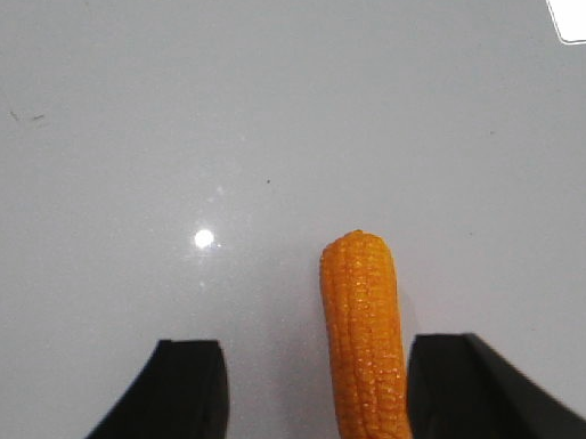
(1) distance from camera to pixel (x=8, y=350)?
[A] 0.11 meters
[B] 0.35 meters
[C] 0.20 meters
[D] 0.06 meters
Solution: B
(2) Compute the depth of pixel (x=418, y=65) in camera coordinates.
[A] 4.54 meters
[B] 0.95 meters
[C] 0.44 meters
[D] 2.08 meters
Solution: C
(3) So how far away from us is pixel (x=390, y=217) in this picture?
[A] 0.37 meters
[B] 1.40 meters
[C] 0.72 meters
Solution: A
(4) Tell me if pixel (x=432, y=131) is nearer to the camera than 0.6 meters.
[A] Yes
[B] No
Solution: A
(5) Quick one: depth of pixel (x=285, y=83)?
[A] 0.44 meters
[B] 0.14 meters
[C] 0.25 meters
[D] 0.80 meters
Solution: A
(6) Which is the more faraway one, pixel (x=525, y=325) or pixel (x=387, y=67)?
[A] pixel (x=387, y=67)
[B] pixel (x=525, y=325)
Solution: A
